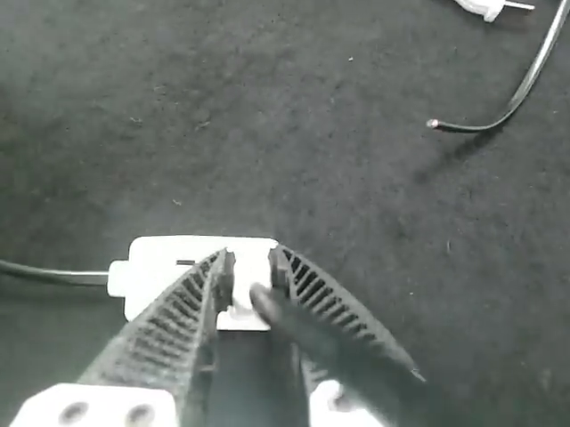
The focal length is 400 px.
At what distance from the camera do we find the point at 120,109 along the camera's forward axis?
165 millimetres

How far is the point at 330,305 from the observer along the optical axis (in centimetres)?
10.3

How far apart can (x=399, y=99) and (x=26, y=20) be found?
0.164 m

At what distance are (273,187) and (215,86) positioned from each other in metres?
0.051

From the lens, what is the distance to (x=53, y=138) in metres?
0.159

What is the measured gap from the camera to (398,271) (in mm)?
155

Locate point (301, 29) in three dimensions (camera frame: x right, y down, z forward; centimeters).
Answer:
(1.0, -8.0, 18.2)

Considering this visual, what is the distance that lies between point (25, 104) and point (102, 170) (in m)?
0.043

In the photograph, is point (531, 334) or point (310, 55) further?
point (310, 55)

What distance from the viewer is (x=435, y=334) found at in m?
0.150

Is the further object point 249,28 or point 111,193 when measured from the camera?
point 249,28

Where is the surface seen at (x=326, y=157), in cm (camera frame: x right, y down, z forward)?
(1.9, -2.0, 16.5)

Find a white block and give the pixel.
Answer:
[178,253]

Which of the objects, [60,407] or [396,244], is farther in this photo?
[396,244]

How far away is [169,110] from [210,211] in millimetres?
46

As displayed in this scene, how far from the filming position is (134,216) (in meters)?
0.152

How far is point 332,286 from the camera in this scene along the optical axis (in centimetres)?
10.9

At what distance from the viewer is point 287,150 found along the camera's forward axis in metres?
0.165
